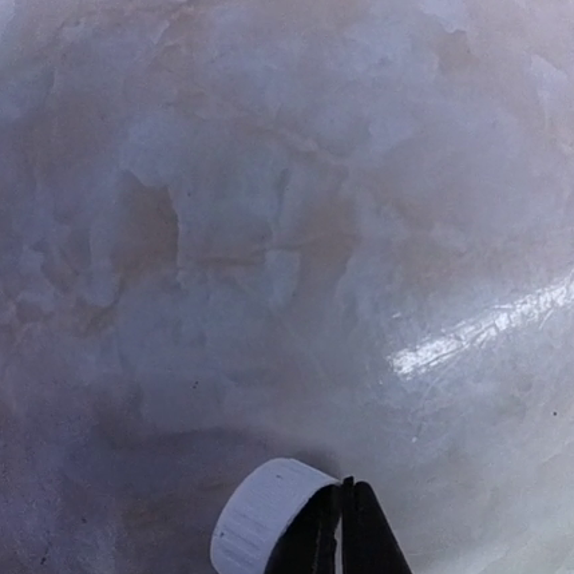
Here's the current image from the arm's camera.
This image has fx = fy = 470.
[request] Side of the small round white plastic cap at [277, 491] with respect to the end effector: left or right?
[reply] Left.
